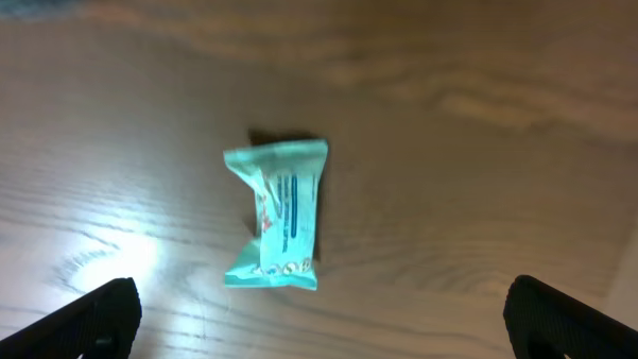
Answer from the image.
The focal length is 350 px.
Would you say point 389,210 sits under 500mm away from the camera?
Yes
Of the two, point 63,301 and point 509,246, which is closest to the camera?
Going with point 63,301.
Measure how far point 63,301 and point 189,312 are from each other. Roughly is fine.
It comes to 106mm.
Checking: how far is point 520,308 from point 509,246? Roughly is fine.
Best guess: 318mm.
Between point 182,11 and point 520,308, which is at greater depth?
The more distant is point 182,11.
